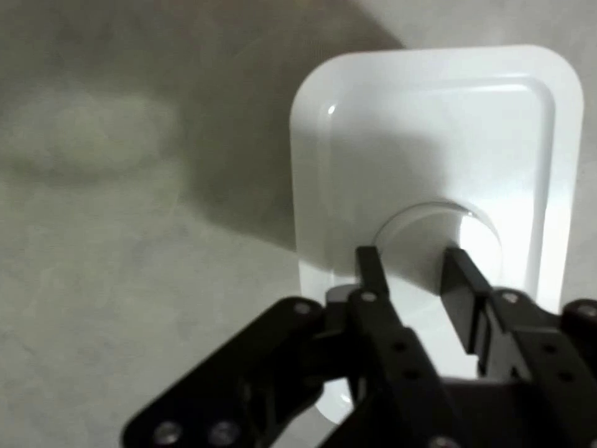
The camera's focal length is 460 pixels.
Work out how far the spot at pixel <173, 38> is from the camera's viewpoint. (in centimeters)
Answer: 30.5 centimeters.
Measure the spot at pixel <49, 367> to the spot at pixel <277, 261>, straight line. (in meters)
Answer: 0.215 meters.
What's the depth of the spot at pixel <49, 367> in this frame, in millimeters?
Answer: 398 millimeters.
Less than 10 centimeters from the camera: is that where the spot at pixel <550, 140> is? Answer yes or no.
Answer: No.
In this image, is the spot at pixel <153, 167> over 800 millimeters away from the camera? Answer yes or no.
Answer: No.
